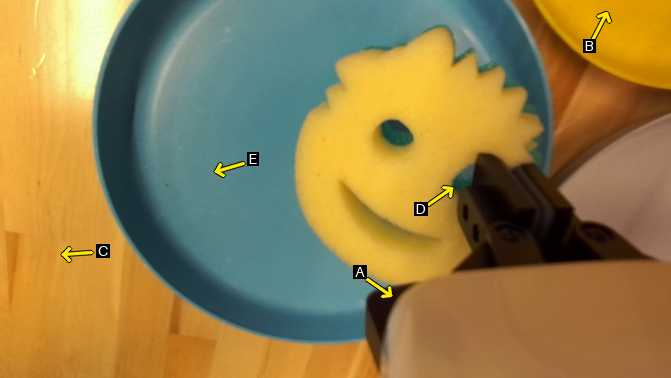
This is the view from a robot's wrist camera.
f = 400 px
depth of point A 10.1cm
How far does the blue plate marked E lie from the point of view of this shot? 24.0cm
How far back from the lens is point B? 21.6cm
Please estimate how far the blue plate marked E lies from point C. 11.9cm
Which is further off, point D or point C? point C
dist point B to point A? 21.5cm
